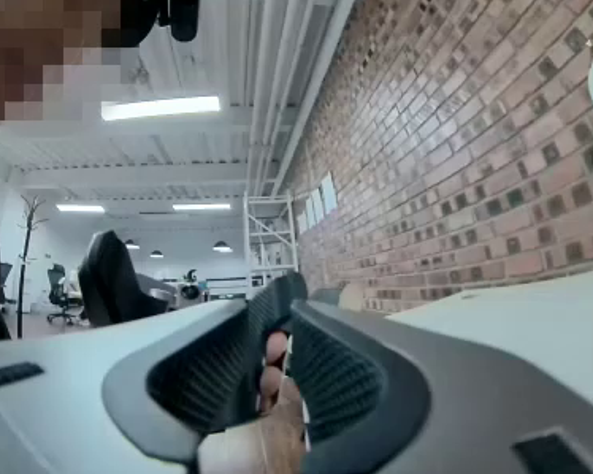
Is it the point at (151, 349) or the point at (233, 138) that's farther from the camera?
[1] the point at (233, 138)
[2] the point at (151, 349)
1
Checking: how far is the point at (213, 57) from my camera right now?
[1] 185 cm
[2] 118 cm
1
How far is the point at (276, 21) from where the picture was taken?
[1] 259 cm
[2] 130 cm
2
In this picture, how far from the camera is the point at (145, 179)?
[1] 260 cm
[2] 377 cm
[3] 124 cm
[4] 180 cm
2
Find the distance between the point at (189, 103) and the camera.
[1] 176 cm
[2] 324 cm
1
Give the depth of the point at (149, 111) relative to the camera.
[1] 673 cm
[2] 341 cm
[3] 1328 cm
[4] 173 cm
4
Measure the point at (145, 179) to the point at (233, 138), straight line.
[1] 508 cm
[2] 119 cm
[3] 193 cm
[4] 313 cm
3
